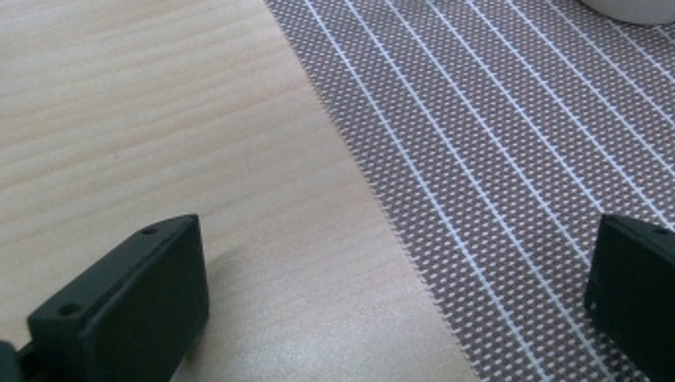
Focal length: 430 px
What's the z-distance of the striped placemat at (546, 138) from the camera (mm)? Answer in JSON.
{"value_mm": 119}
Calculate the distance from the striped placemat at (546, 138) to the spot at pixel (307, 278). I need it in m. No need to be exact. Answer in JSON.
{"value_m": 0.08}
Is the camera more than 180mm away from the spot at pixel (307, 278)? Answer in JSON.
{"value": false}
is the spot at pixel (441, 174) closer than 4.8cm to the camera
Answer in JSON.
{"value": false}
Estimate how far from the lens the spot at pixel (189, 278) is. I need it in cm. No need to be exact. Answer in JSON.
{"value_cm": 8}
